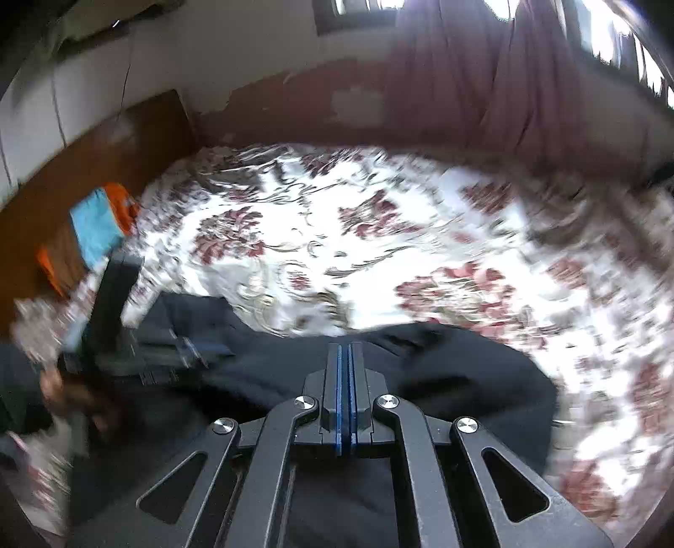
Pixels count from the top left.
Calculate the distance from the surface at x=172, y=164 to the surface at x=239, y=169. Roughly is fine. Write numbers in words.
twenty-two inches
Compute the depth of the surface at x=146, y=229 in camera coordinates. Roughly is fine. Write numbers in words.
twenty-eight inches
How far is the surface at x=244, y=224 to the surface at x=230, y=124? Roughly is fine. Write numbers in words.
thirty-eight inches
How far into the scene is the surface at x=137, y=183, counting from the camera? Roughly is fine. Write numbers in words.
thirty-four inches
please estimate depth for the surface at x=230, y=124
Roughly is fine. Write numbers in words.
forty inches
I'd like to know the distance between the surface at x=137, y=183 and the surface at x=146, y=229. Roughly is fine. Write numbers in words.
fifteen inches
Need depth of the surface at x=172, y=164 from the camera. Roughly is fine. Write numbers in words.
forty inches
